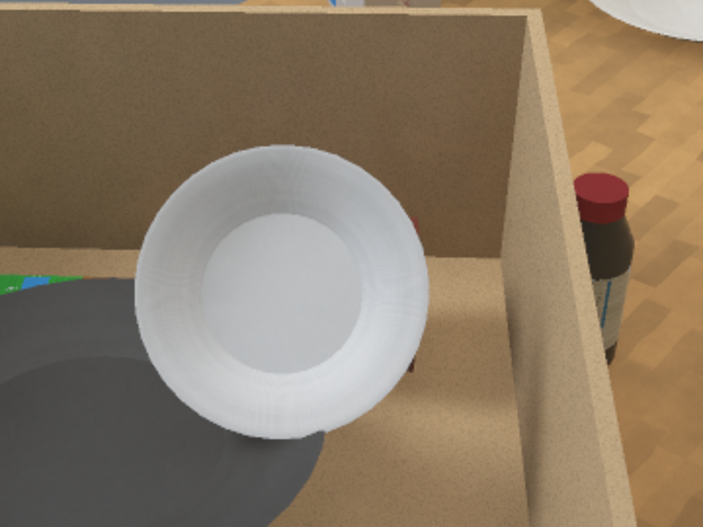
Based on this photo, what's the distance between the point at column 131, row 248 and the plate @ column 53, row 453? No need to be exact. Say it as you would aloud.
Twenty-five centimetres
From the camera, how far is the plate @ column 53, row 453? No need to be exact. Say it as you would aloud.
Seventy-two centimetres
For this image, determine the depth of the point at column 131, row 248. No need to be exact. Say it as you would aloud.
Ninety-five centimetres
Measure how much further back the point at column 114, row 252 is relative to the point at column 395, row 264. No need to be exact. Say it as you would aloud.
Twenty-three centimetres
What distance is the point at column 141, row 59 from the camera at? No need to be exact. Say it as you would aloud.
Eighty-seven centimetres
